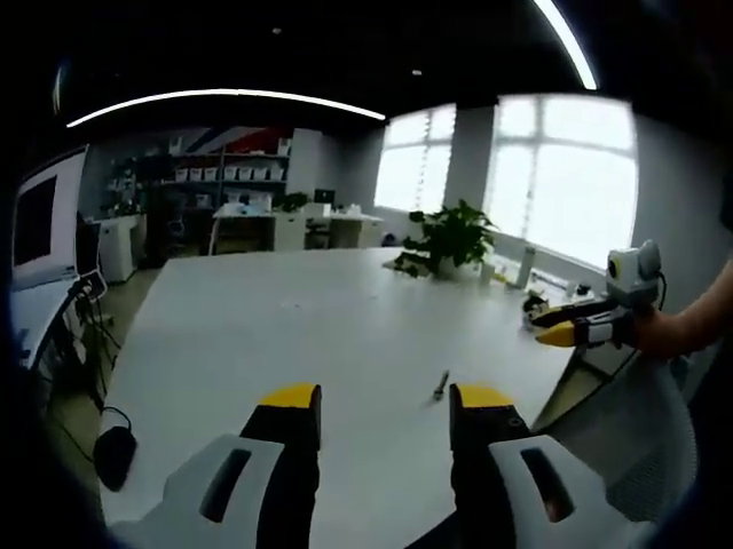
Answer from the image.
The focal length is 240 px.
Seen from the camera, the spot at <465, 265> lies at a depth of 1.214 meters.
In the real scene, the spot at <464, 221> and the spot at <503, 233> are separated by 1.911 meters, point to point.
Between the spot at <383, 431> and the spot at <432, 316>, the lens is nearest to the spot at <383, 431>.
